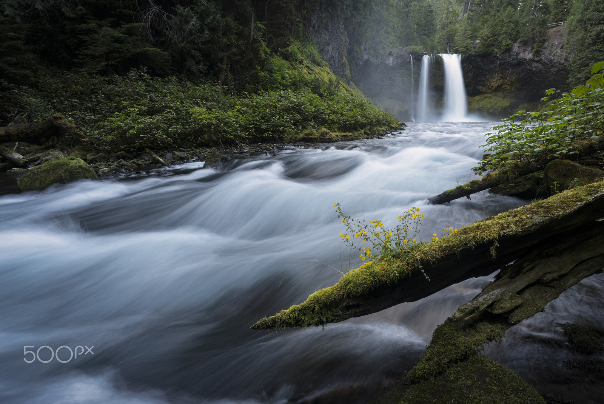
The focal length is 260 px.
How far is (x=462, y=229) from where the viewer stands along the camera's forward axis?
6.96 feet

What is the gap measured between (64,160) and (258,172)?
16.6ft

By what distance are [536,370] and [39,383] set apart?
383 cm

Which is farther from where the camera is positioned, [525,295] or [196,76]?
[196,76]

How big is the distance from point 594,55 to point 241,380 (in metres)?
27.6

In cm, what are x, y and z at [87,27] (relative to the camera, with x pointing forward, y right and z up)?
(1171, -954, 774)

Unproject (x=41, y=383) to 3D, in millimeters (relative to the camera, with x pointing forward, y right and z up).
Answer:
(2125, -2095, -1455)

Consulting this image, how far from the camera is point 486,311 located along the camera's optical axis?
1.75 m

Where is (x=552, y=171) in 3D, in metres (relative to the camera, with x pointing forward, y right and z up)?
(3.38, 3.21, 0.39)

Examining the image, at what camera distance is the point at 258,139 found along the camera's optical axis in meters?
11.2

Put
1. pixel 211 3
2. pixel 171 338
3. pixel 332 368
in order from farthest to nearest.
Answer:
pixel 211 3 → pixel 171 338 → pixel 332 368

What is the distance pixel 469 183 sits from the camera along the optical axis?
4145 millimetres

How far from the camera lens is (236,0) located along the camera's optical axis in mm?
15961

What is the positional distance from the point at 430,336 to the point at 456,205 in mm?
2639

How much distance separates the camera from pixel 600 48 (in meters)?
17.5

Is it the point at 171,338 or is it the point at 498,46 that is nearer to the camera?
the point at 171,338

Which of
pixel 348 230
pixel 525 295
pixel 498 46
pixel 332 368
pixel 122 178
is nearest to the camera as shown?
pixel 525 295

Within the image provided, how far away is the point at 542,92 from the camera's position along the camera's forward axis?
27656mm

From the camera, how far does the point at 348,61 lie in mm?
31484

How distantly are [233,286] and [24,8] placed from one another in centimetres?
1750

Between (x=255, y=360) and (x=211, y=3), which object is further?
(x=211, y=3)

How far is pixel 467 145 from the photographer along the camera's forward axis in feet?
31.7

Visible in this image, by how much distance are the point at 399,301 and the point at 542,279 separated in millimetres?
973
